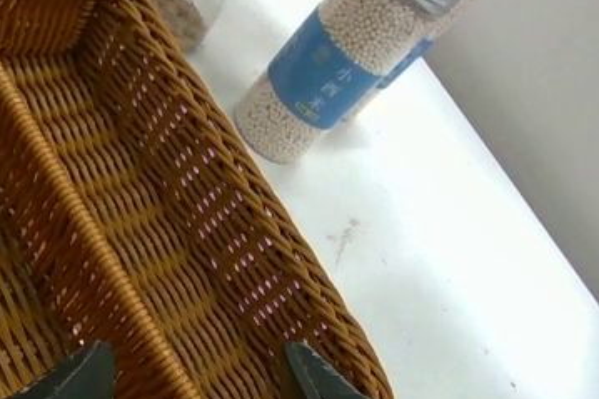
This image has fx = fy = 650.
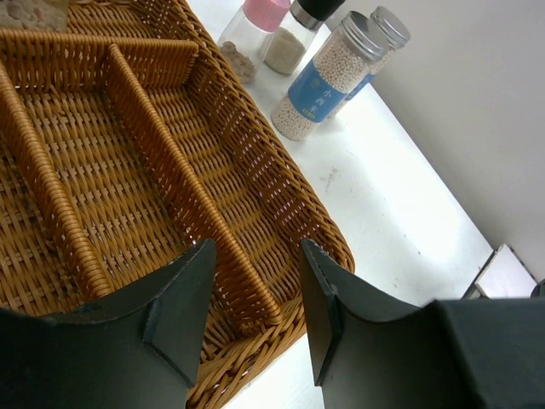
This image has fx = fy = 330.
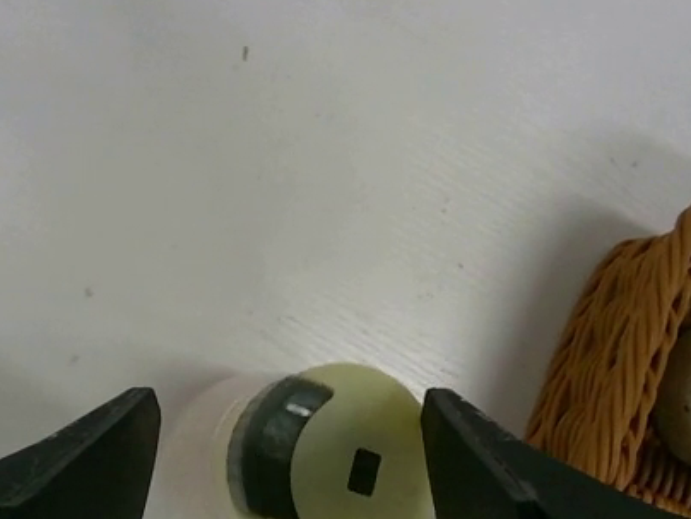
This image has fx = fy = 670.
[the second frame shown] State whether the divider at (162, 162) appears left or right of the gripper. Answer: Left.
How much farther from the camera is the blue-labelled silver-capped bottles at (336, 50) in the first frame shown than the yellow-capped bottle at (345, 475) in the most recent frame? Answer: 8.9 inches.
